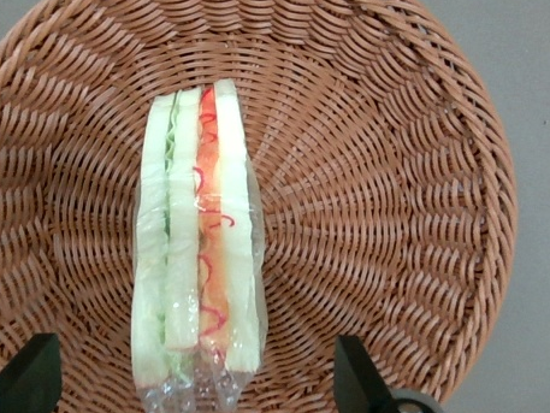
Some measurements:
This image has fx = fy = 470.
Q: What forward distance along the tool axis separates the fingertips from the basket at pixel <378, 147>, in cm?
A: Around 11.7 cm to go.
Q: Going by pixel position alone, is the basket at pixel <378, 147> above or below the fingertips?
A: In the image, the basket at pixel <378, 147> is above the fingertips.
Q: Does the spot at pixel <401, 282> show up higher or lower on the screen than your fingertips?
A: In the frame, the spot at pixel <401, 282> appears higher than the fingertips.
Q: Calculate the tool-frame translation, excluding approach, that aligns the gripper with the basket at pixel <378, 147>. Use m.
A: It's 0.095 m to the right and 0.060 m up in the gripper's frame.
